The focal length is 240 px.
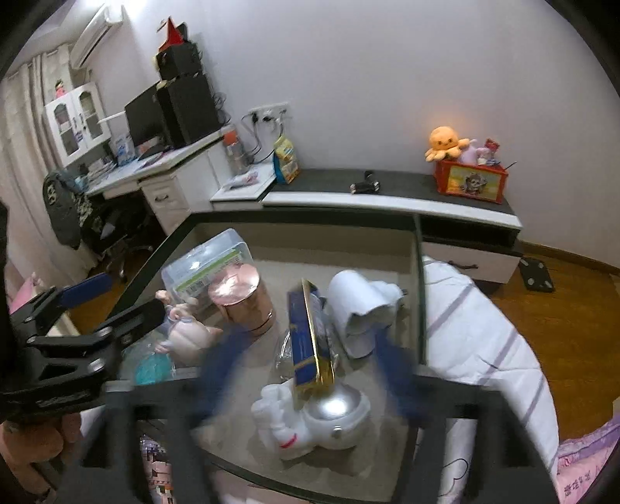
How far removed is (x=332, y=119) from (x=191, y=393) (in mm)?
1235

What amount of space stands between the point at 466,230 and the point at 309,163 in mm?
872

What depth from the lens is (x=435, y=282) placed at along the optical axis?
215 millimetres

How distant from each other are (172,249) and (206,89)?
1.20 m

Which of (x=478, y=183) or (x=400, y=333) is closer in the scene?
(x=400, y=333)

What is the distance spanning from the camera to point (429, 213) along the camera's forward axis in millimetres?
814

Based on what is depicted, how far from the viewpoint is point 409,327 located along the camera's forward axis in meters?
0.18

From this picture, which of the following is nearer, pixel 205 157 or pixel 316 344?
pixel 316 344

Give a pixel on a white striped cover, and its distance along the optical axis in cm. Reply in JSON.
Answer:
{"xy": [473, 341], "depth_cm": 16.1}

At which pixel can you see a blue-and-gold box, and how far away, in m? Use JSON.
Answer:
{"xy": [310, 337], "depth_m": 0.139}

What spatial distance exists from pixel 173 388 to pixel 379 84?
1.21m

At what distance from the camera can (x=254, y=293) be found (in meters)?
0.18

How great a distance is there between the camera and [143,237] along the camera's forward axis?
5.581 feet

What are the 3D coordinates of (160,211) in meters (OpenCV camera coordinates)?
(-0.762, -0.286, 1.074)

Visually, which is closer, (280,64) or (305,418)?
(305,418)

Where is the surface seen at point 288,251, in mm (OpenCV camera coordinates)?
(-20, -16, 275)

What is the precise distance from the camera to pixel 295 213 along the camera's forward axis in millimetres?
251

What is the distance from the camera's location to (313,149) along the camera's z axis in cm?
116.8

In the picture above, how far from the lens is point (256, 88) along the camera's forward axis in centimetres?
98.5
